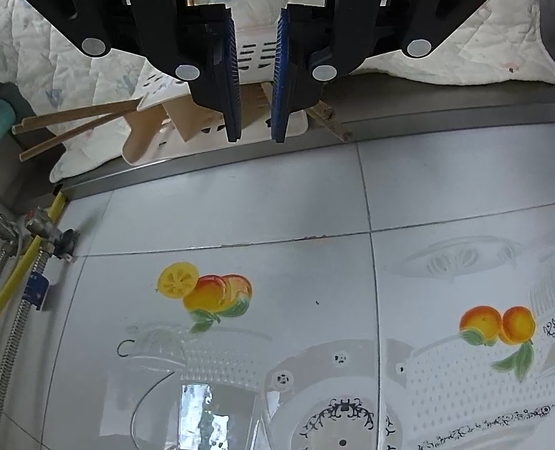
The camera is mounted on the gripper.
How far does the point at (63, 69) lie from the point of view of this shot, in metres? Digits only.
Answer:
0.331
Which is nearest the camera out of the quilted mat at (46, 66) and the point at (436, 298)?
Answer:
point at (436, 298)
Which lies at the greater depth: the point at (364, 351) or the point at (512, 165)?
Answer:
point at (512, 165)
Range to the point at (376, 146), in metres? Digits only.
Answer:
0.299
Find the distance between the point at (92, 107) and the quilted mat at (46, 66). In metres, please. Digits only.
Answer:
0.225
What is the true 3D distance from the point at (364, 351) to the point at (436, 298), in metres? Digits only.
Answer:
0.065
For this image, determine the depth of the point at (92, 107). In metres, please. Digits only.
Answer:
0.241
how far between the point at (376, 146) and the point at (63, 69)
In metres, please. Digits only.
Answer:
0.446
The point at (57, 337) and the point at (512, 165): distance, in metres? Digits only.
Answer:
0.526
